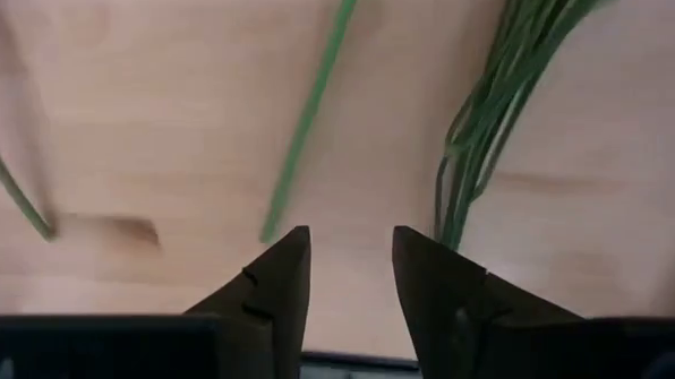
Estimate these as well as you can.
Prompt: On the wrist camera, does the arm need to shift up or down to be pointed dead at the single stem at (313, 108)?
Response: Up.

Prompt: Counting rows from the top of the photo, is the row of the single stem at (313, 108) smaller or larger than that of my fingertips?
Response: Smaller.

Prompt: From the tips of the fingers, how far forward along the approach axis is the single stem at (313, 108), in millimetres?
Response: 37 mm.

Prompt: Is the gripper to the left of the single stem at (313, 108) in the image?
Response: No.

